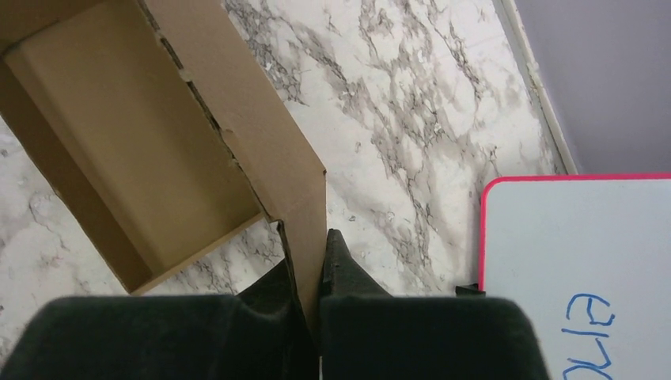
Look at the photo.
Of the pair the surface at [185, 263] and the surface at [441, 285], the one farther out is the surface at [441, 285].
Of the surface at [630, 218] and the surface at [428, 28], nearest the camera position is the surface at [630, 218].
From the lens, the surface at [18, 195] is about 301 mm away.
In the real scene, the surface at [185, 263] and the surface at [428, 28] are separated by 377 mm, point to point.
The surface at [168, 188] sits 330 mm from the camera.
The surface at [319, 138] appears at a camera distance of 372 mm.
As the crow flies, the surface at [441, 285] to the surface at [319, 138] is 220 mm.
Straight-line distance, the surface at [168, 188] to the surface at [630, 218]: 437 mm.
